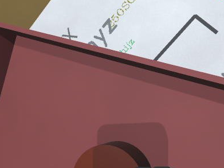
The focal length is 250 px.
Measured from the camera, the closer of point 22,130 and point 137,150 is point 137,150.
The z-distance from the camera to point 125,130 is 17 cm.
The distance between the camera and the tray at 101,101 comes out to 18 cm.
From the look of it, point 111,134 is 18 cm from the camera.
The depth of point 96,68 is 19 cm.
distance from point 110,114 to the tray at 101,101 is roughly 1 cm
